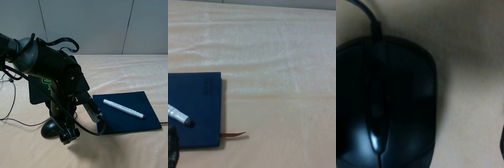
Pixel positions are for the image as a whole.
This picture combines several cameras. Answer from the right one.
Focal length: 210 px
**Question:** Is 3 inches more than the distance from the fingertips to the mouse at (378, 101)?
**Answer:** Yep

